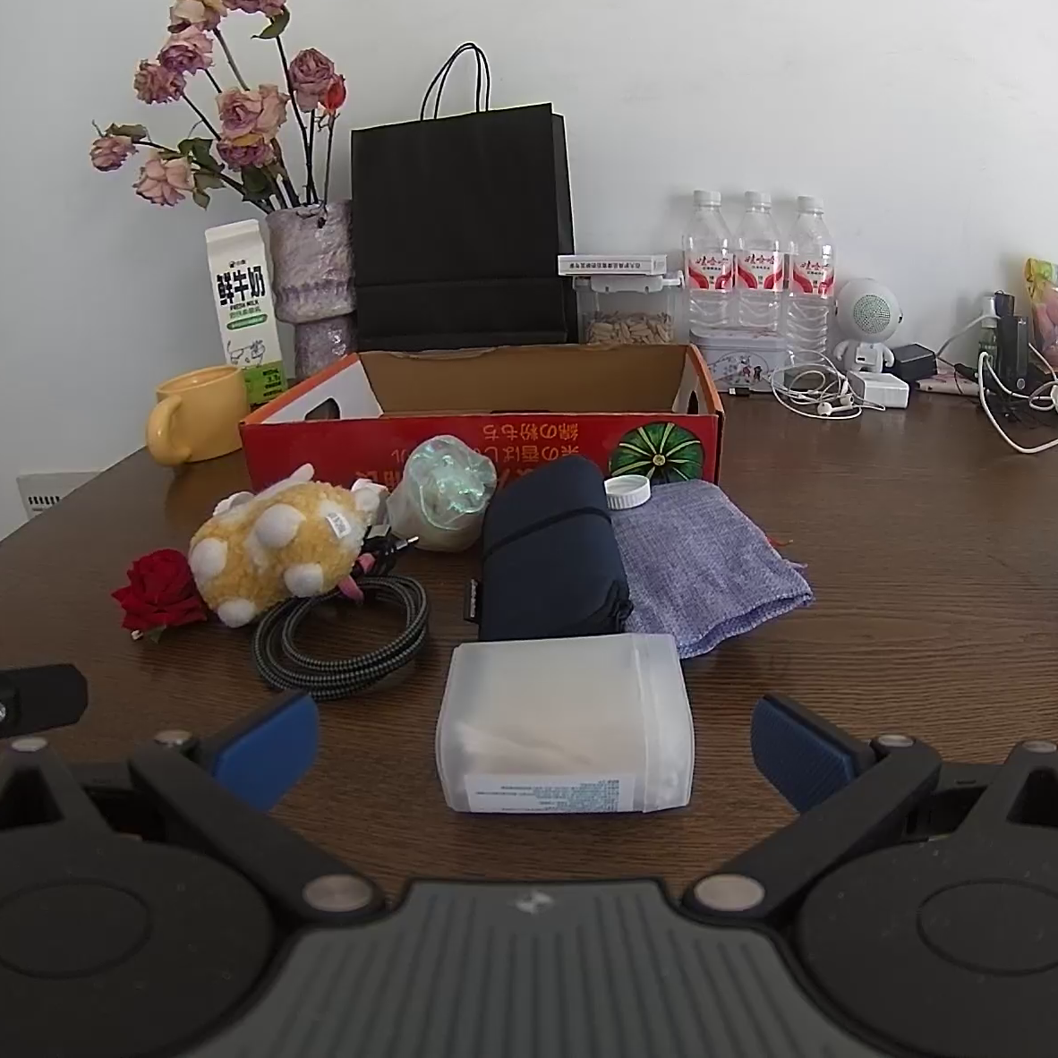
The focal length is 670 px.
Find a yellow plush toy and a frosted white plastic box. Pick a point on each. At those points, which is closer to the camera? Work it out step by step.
Yellow plush toy: pixel (284, 542), depth ≈ 29.8 cm
Frosted white plastic box: pixel (558, 724), depth ≈ 21.2 cm
Compare the depths: 21.2 < 29.8
Answer: frosted white plastic box
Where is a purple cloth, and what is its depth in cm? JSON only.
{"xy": [706, 575], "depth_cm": 30.4}
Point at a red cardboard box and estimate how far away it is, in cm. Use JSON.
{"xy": [338, 425], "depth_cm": 42.5}
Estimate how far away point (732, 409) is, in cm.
63.9
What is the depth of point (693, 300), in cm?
73.8
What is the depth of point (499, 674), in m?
0.234
